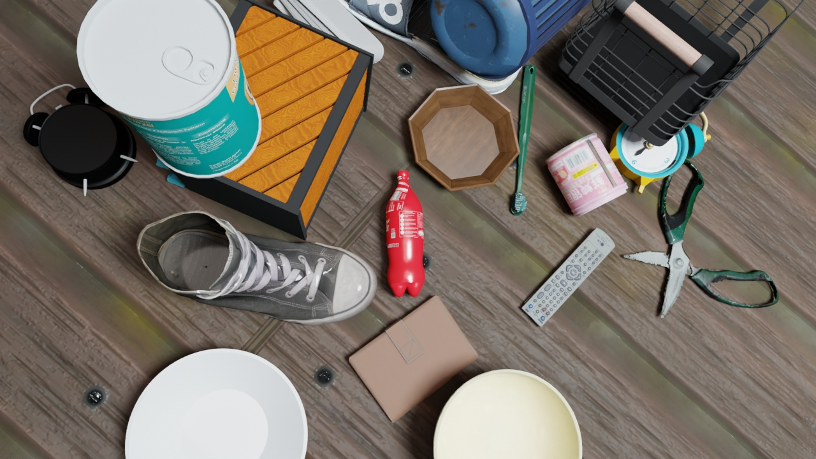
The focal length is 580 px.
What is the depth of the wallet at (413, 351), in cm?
64.3
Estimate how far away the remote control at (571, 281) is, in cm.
67.9
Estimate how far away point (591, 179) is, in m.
0.64
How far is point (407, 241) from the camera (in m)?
0.63
